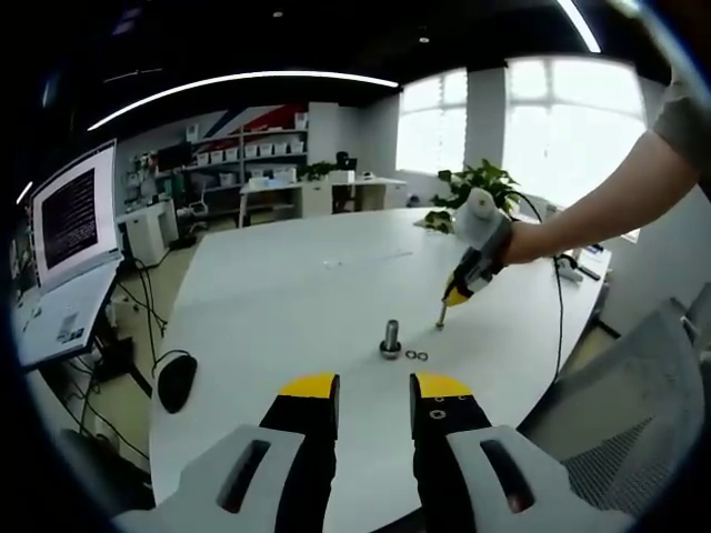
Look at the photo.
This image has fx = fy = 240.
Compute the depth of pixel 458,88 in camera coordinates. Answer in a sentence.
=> The camera depth at pixel 458,88 is 2.52 metres.
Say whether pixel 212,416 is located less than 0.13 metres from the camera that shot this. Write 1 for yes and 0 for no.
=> 0
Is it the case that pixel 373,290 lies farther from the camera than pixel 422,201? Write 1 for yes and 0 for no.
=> 0
